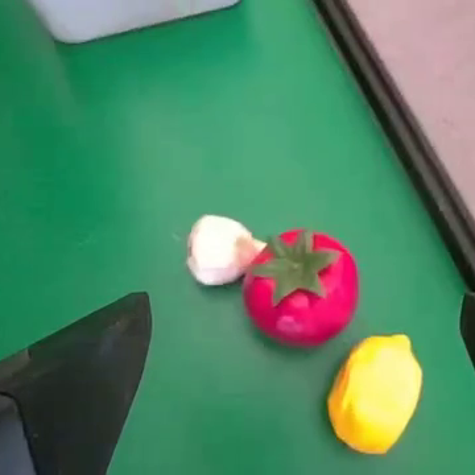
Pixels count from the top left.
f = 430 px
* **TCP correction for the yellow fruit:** Right: 5 centimetres and down: 10 centimetres
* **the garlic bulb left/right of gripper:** Left
